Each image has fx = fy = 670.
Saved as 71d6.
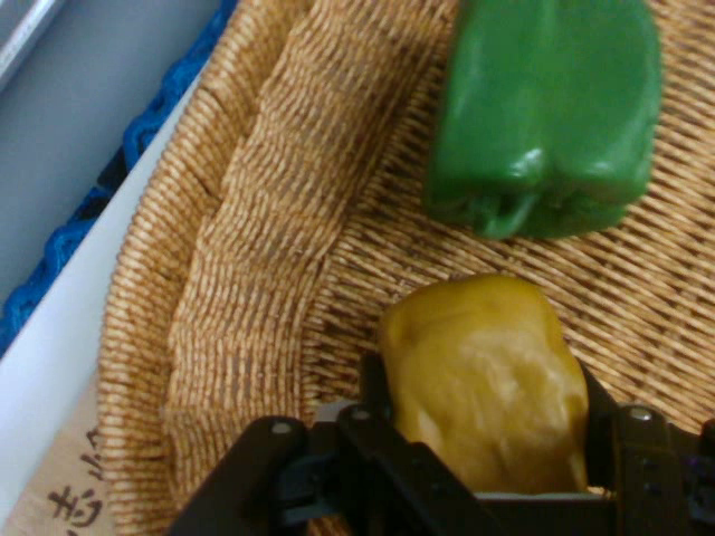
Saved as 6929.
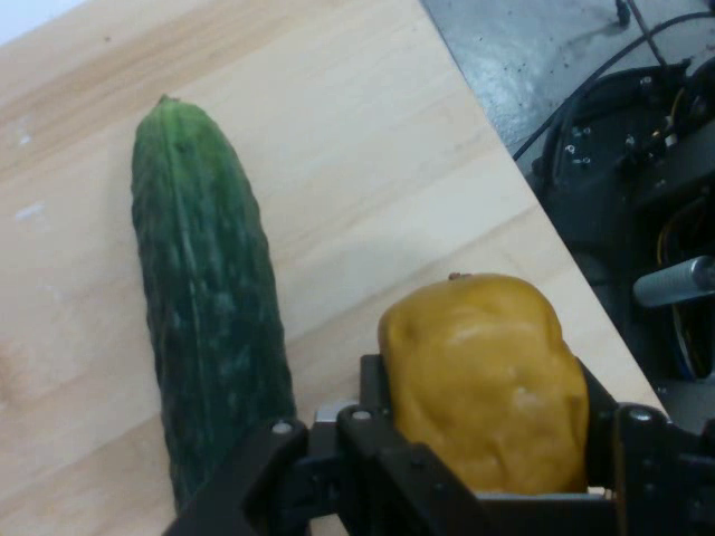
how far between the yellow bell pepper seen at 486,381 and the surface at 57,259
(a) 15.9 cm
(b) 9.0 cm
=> a
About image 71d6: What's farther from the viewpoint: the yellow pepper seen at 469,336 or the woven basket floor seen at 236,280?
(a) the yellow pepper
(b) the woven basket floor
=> b
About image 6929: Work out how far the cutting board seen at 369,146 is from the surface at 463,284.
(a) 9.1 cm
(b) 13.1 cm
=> a
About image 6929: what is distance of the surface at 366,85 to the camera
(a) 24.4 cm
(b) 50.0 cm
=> a
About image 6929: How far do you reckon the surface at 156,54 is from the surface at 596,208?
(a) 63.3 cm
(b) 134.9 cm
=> a
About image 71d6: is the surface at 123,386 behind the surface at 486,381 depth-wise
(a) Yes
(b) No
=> a
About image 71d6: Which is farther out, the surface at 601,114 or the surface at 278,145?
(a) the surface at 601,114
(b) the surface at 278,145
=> b
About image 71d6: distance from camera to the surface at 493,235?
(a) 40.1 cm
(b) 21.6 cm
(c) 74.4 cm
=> b
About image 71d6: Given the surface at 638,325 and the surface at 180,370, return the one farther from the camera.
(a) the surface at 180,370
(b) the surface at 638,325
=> b
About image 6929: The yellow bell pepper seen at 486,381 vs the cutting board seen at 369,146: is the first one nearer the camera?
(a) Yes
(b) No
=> a
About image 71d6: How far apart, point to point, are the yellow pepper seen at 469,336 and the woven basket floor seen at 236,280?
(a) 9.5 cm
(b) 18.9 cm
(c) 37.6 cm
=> a
